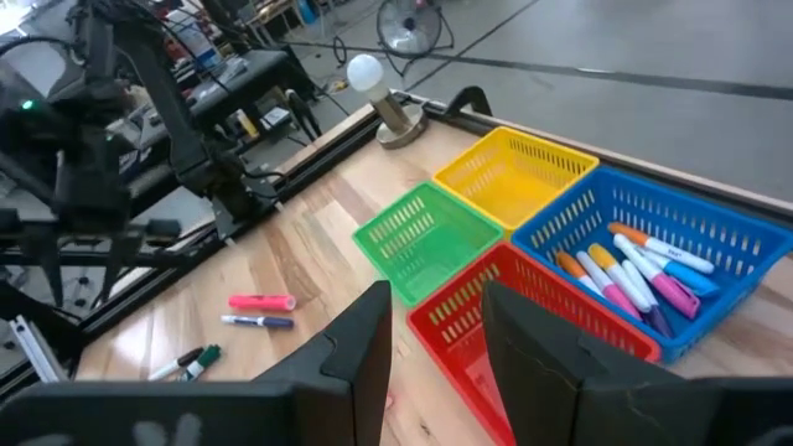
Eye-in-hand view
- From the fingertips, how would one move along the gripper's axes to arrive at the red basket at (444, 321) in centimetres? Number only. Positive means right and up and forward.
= 3.0, -14.9, 20.8
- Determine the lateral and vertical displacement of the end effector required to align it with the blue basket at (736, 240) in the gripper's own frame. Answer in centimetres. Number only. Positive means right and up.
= 23.2, -5.5
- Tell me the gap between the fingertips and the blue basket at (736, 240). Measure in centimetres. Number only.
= 29.2
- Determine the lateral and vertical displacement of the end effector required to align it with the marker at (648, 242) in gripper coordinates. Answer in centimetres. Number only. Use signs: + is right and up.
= 20.3, -7.7
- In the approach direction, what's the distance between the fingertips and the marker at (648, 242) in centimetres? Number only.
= 21.8
